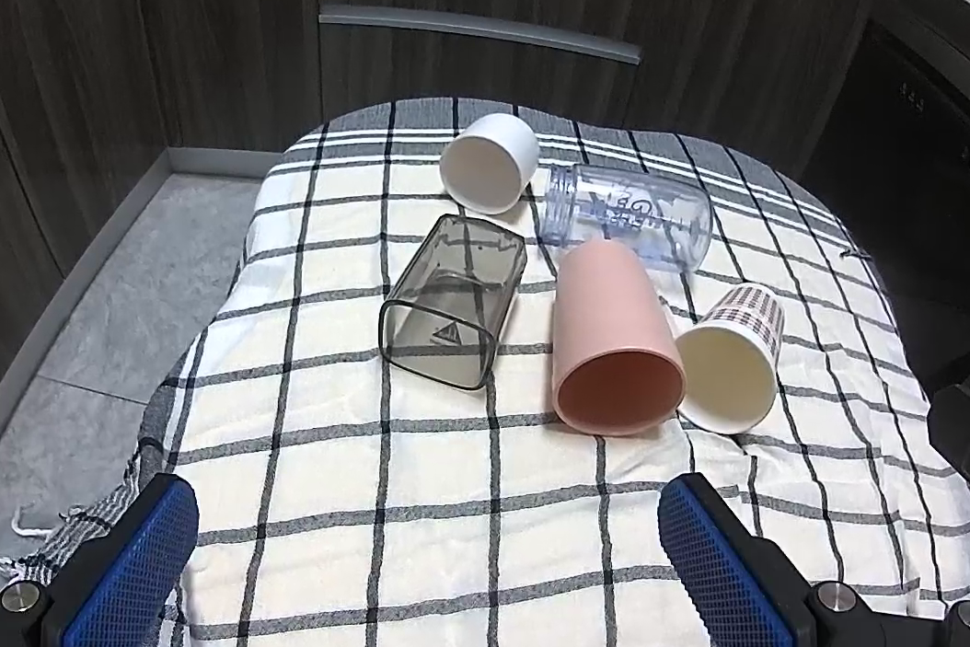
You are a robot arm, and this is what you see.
The straight-line distance between the plaid paper cup at pixel x=733, y=360 and the pink cup at pixel x=608, y=352 is 3.5 inches.
A grasp on the smoky square cup at pixel x=454, y=315 requires a jaw opening of about 2.6 inches.
From one end to the other, the smoky square cup at pixel x=454, y=315 is roughly 4.1 inches.
Looking at the white cup at pixel x=489, y=163 and the pink cup at pixel x=608, y=352, the camera sits closer to the pink cup.
The distance from the checked cloth at pixel x=434, y=567 to the smoky square cup at pixel x=454, y=315 is 5.1 inches.
The checked cloth lies at roughly 10.1 inches from the camera.
